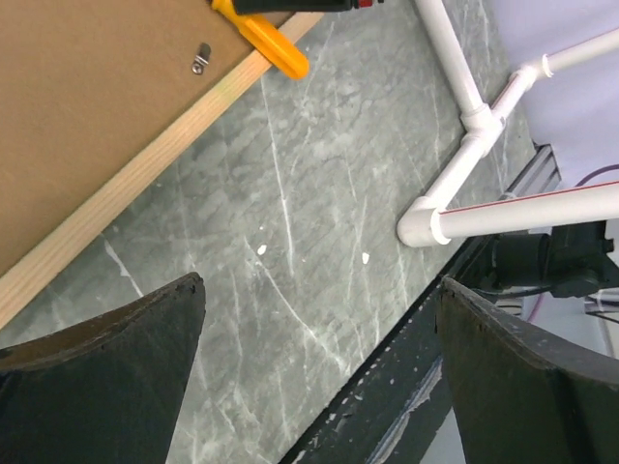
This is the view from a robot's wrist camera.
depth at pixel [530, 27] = 59.0 centimetres
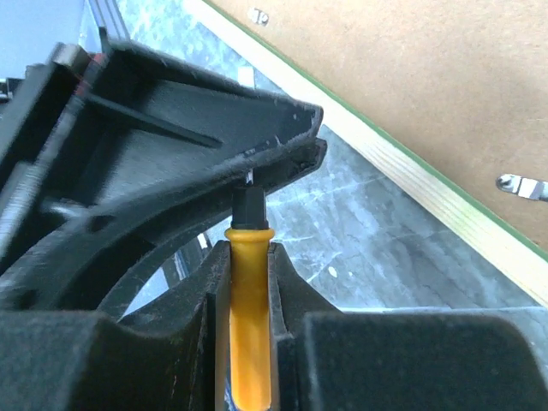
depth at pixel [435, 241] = 19.7 centimetres
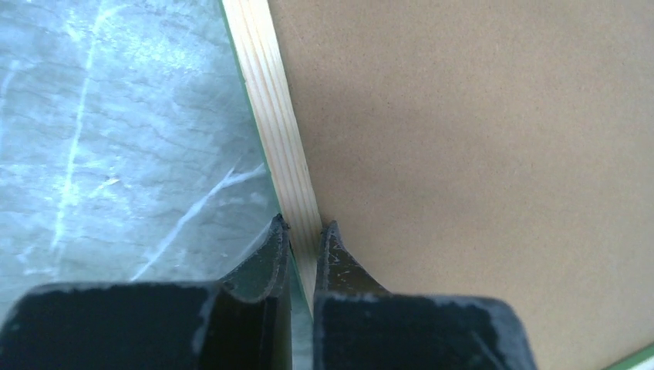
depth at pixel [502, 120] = 17.0 centimetres
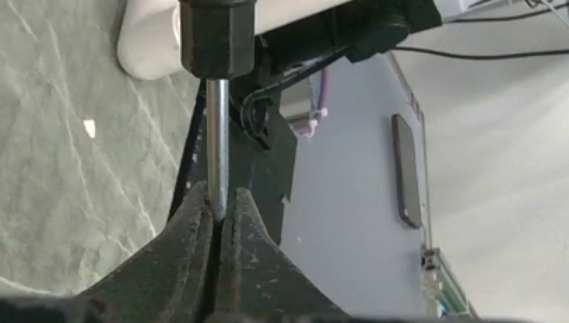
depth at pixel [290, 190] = 49.4 centimetres
